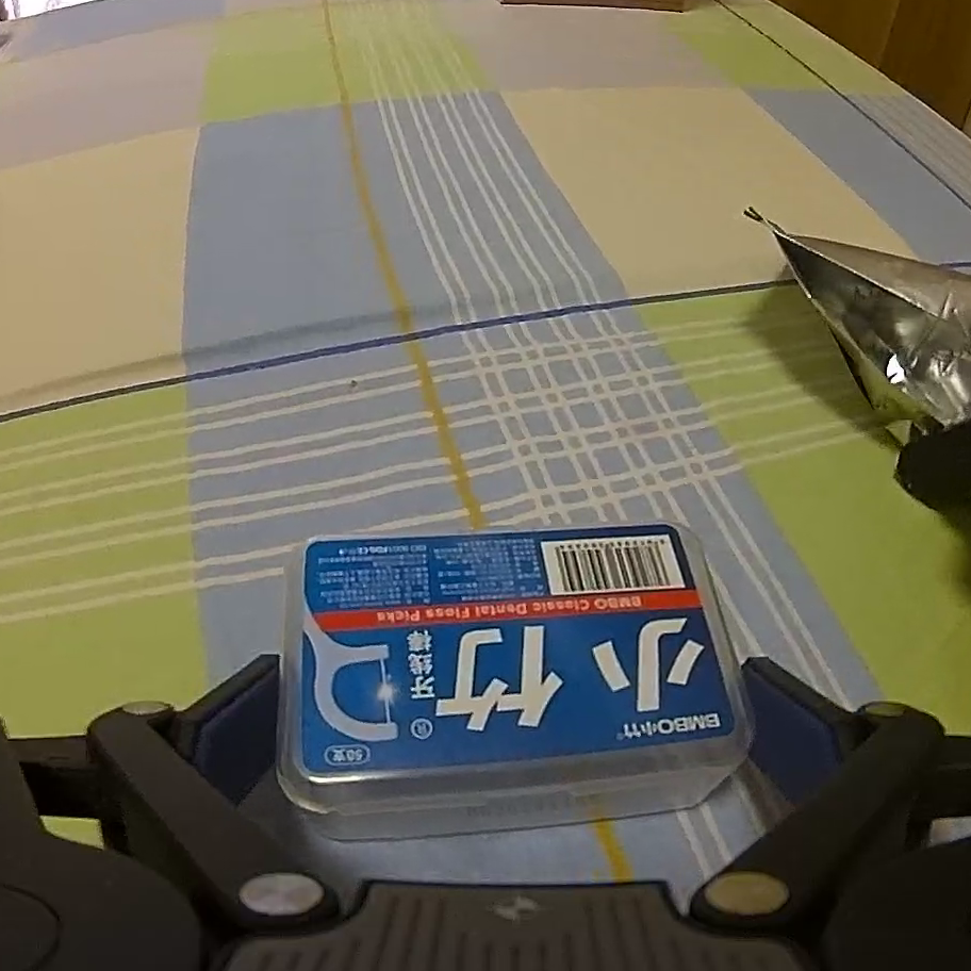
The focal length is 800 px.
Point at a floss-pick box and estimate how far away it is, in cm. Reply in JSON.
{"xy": [510, 654], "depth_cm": 13.4}
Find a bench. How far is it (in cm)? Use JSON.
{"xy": [127, 244], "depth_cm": 25.9}
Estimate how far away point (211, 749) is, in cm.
10.5
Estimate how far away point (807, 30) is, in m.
0.51
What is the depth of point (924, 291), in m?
0.20
